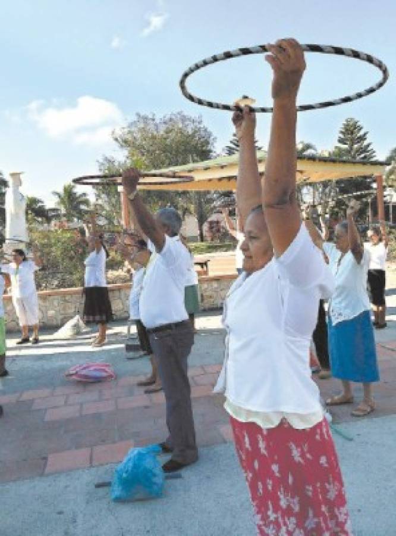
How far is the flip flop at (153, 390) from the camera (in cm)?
526.6
